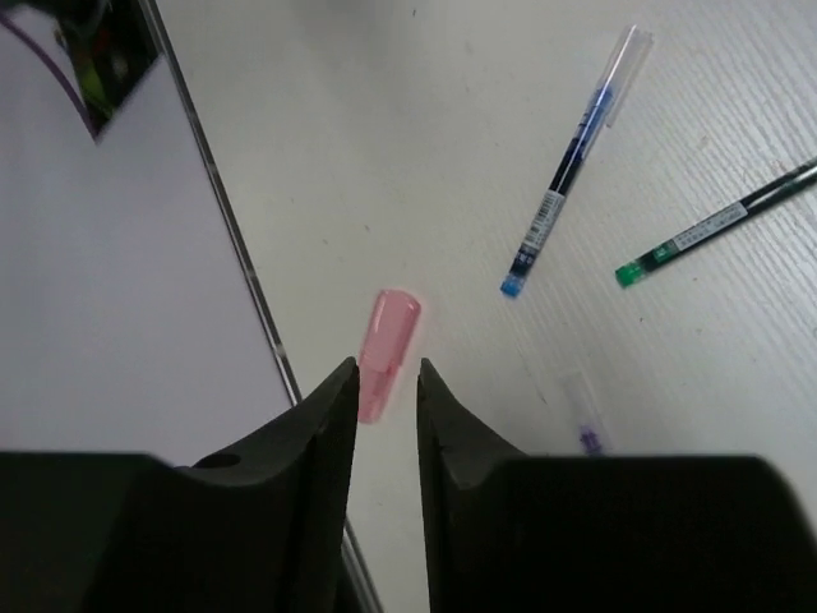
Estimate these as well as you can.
For the next grasp on the blue pen near (633, 45), shift left or shift right? right
I need the approach-axis distance from the fingertips to the blue pen near (633, 45). roughly 6.8 inches
